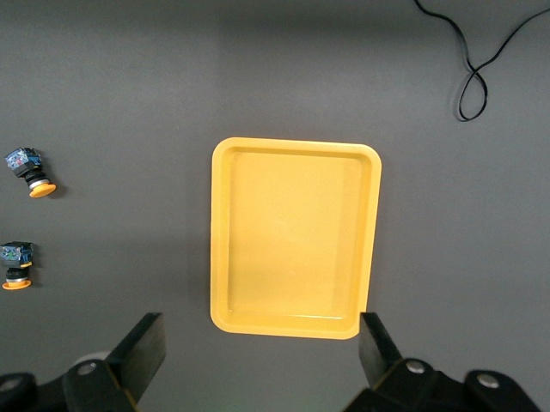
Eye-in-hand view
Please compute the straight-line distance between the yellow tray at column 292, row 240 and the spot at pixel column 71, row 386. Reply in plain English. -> They're about 48.0 cm apart.
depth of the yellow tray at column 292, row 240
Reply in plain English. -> I'd say 57.1 cm.
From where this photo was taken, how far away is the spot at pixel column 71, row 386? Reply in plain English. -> Looks like 9.9 cm.
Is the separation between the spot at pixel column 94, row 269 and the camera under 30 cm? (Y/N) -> N
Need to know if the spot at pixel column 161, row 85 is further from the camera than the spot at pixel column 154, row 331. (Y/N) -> Y
